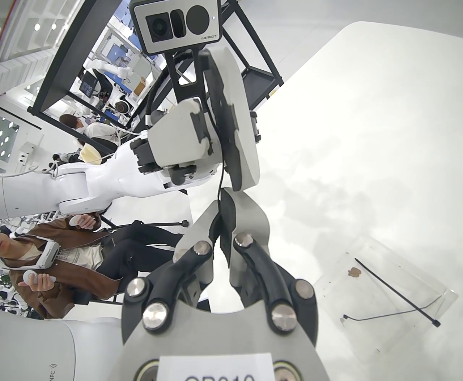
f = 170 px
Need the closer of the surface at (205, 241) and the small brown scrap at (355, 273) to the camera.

the surface at (205, 241)

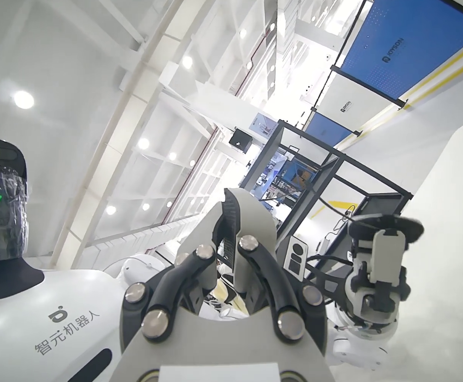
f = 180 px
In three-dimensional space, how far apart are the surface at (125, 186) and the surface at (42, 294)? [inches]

129.0 inches

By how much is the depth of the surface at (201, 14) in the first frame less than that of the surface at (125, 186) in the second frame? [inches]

117.7 inches

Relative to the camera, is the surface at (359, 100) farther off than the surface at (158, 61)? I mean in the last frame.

yes

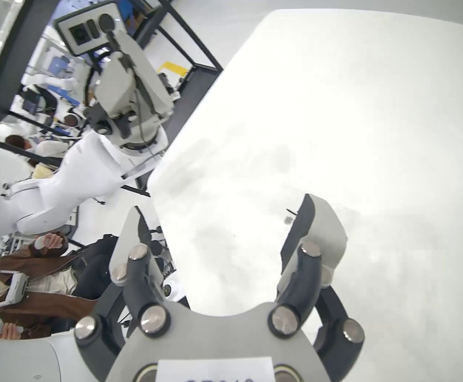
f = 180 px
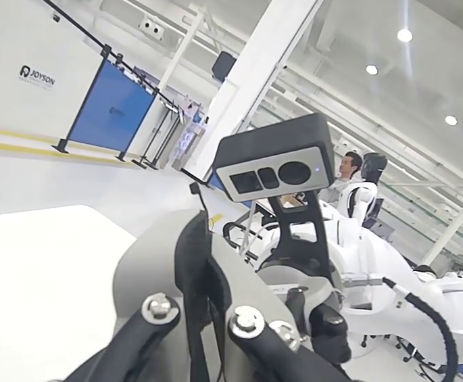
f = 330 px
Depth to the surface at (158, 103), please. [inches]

175.6 inches

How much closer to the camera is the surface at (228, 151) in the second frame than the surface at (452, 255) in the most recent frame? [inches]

39.6 inches

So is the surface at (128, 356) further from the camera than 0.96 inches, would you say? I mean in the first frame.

yes

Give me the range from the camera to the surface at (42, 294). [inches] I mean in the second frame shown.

9.2 inches

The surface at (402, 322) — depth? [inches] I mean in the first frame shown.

6.3 inches

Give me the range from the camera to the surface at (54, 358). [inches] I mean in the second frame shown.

7.1 inches

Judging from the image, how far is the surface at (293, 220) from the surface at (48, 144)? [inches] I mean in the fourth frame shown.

133.9 inches

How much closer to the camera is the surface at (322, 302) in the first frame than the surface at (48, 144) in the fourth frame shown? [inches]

112.3 inches

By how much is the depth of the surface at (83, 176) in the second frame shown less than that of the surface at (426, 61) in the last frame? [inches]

107.3 inches

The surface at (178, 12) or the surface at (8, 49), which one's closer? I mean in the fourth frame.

the surface at (8, 49)

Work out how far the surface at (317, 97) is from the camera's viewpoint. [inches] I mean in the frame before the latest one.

11.4 inches

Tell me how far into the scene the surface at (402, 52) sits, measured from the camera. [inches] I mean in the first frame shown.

10.4 inches

